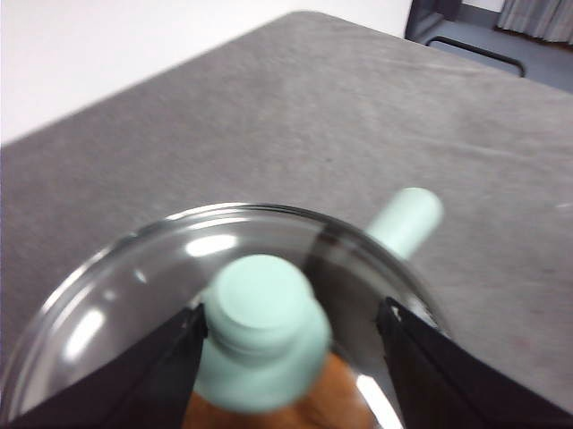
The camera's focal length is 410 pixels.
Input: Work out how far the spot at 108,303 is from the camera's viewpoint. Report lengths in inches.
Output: It's roughly 6.9in from the lens.
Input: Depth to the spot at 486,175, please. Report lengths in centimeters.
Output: Depth: 46.4cm.
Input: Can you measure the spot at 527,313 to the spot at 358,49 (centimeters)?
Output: The distance is about 48.9cm.
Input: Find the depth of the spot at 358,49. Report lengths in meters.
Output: Approximately 0.668m.
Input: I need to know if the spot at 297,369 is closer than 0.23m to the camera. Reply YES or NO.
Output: YES.
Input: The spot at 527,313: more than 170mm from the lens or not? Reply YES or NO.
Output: YES.
